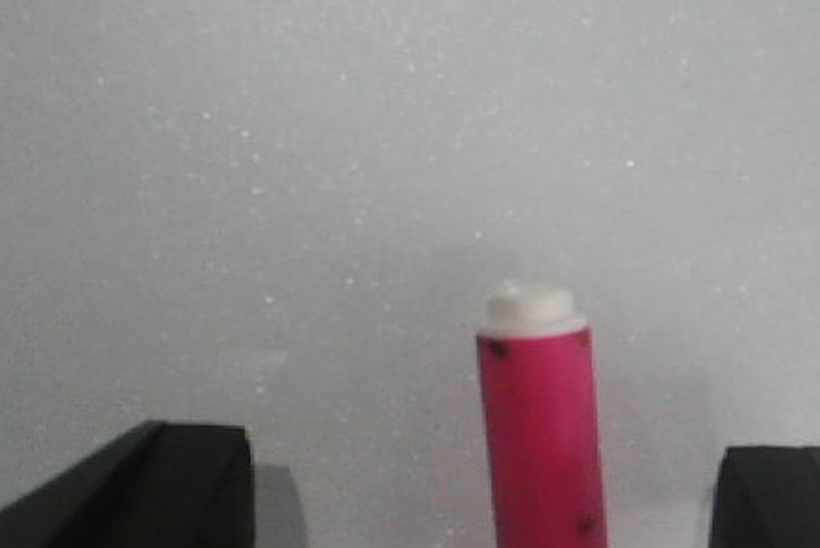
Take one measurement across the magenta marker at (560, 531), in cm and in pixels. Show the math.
True size ≈ 1.5 cm
Endpoints: (497, 537), (604, 527)
Apparent size = √((604 - 497)² + (537 - 527)²) = 107 px
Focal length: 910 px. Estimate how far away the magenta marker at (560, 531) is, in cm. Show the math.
Distance = focal length · true size / apparent size = 910 · 1.5 / 107 = 12.8 cm
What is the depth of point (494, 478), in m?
0.13
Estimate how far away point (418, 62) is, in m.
0.13
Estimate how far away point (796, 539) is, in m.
0.09
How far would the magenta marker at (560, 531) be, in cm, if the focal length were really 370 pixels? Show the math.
Distance = focal length · true size / apparent size = 370 · 1.5 / 107 = 5.2 cm
